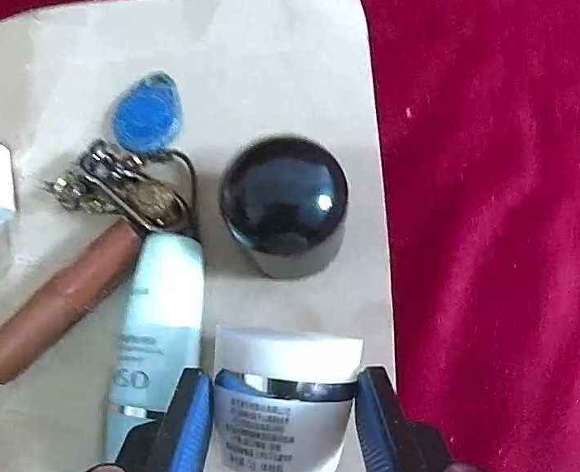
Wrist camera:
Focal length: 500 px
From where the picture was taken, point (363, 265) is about 17cm away.
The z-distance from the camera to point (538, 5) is 20cm.
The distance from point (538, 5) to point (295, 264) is 17cm.
